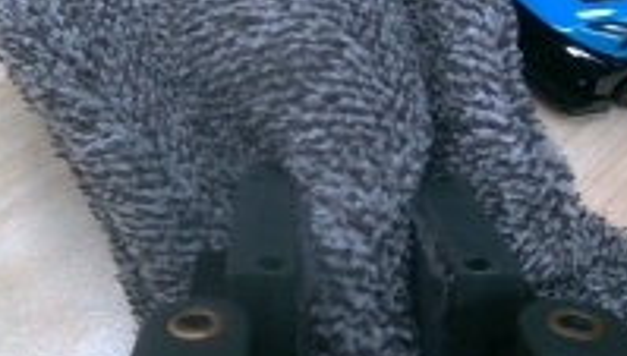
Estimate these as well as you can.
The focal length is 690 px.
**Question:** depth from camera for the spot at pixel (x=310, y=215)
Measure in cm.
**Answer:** approx. 8.9cm

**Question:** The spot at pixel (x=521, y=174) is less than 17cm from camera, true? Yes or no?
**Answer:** yes

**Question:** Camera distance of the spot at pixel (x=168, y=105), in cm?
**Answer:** approx. 10.2cm

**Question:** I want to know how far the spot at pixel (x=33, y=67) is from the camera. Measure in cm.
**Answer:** approx. 10.0cm

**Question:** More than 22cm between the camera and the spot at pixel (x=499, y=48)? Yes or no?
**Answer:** no

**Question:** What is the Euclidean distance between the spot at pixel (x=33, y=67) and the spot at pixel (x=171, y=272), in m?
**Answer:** approx. 0.037m

